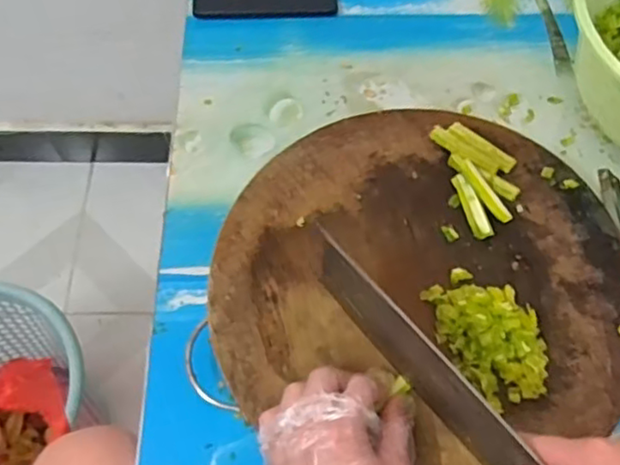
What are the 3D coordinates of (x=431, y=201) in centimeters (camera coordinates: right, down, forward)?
(10.6, -2.7, 56.6)

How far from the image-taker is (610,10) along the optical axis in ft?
2.201

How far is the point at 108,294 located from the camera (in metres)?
1.072

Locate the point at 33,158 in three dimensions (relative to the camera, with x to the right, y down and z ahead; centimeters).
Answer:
(-49.5, -13.4, 119.1)

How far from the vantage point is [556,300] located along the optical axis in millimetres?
523

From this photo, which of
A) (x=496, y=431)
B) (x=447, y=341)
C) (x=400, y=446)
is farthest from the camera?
(x=447, y=341)

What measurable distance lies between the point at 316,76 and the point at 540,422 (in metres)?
0.402

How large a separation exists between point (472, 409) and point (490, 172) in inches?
9.31

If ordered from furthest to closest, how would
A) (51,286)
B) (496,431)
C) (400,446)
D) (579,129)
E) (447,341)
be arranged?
(51,286)
(579,129)
(447,341)
(400,446)
(496,431)

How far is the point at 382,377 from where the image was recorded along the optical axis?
0.485 meters

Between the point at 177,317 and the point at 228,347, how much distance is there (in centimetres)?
8.0

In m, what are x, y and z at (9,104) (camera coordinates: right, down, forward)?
(-0.493, -0.211, 1.089)

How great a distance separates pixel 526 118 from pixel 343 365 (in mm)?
336

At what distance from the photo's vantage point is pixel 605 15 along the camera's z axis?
2.187 ft

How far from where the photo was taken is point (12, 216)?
116.0 centimetres

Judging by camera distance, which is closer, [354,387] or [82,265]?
[354,387]

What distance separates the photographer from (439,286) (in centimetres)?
52.9

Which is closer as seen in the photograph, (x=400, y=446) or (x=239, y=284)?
(x=400, y=446)

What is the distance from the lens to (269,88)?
0.681 meters

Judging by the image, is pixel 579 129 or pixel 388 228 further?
pixel 579 129

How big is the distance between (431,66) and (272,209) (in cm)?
25.6

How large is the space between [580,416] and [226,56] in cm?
48.7

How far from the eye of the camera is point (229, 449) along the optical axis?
527 millimetres
